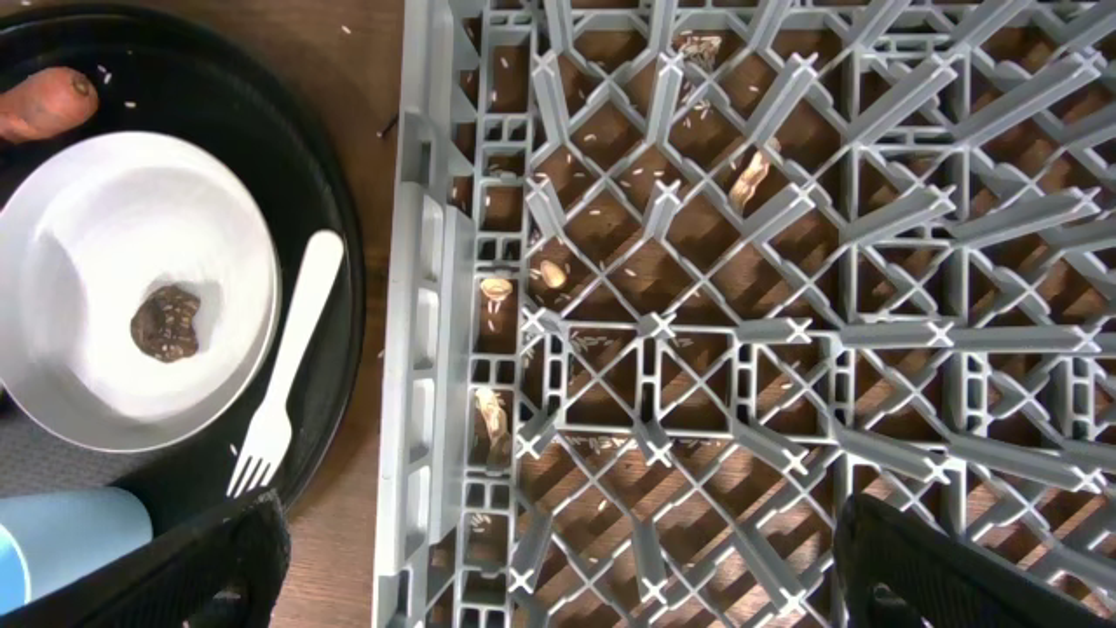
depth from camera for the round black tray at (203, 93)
I'd estimate 349mm.

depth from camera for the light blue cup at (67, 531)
I'd estimate 273mm.

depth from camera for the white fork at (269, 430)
I'd estimate 324mm.

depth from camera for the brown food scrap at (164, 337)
I'd estimate 321mm.

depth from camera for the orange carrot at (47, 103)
I'd estimate 328mm.

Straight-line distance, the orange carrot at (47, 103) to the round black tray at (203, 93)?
Around 82mm, point to point.

